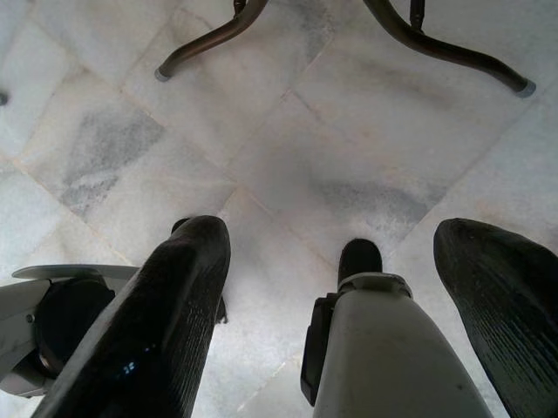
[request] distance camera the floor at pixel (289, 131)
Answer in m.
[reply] The depth is 0.626 m.
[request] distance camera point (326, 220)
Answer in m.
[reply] The depth is 0.613 m.
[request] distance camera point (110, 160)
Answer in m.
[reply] The depth is 0.685 m.
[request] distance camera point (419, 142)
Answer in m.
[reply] The depth is 0.593 m.
